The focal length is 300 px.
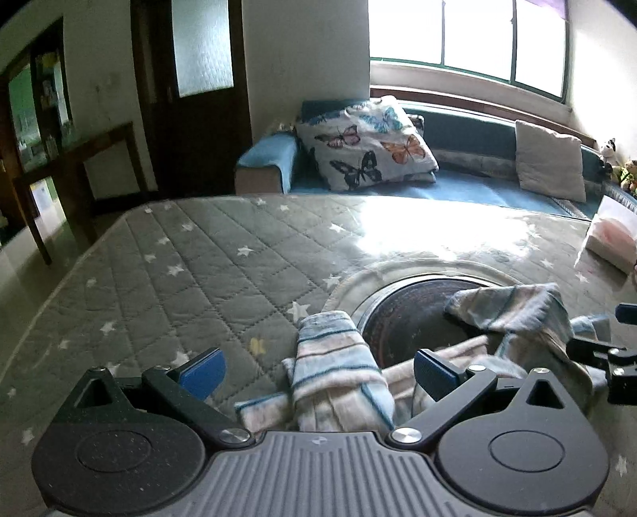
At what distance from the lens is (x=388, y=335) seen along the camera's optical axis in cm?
27.9

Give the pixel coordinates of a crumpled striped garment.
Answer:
(335,370)

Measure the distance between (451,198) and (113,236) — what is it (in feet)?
4.328

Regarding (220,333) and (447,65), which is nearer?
(220,333)

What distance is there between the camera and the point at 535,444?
0.048 meters

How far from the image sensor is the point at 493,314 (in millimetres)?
264

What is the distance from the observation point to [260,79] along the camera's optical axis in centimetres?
153.3

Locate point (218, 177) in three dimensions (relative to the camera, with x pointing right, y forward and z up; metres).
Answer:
(-0.801, 2.111, 0.783)

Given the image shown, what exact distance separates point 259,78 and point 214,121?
0.528 meters

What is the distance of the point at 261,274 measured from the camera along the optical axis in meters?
0.356

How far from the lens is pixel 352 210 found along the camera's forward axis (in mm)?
479

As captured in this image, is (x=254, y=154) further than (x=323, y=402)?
Yes

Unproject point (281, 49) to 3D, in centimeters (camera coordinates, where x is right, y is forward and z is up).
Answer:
(-24.4, 139.6, 140.3)

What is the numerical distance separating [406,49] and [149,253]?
2.481 metres

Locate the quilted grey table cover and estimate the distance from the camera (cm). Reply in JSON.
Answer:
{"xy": [191, 278], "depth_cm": 35.3}

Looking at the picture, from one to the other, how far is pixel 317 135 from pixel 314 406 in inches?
56.46

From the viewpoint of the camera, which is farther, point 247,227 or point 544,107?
point 544,107

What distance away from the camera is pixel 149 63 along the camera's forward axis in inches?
56.18

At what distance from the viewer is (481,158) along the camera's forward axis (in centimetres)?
150.3
